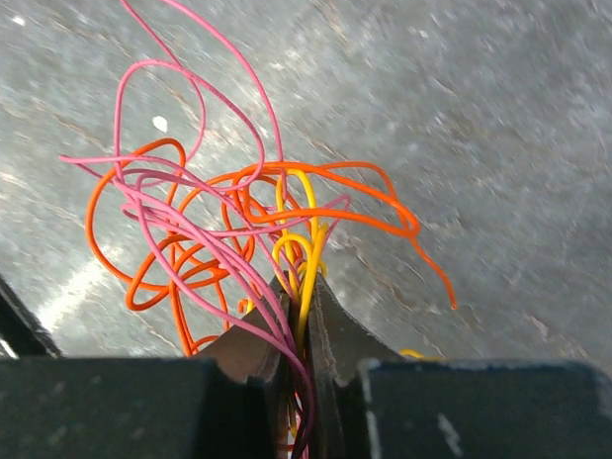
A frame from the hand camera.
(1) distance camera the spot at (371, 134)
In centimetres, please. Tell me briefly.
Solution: Looking through the camera, the spot at (371, 134) is about 18.5 centimetres away.
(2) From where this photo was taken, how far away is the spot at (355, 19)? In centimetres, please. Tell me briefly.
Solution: The z-distance from the camera to the spot at (355, 19) is 17.8 centimetres.
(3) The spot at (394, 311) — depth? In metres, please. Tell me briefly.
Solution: Along the camera's viewing axis, the spot at (394, 311) is 0.196 metres out.
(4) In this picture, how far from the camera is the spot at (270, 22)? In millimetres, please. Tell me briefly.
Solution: The depth of the spot at (270, 22) is 187 millimetres.
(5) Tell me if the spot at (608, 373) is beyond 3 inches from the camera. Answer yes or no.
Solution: yes
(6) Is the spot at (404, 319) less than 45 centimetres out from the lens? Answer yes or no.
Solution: yes
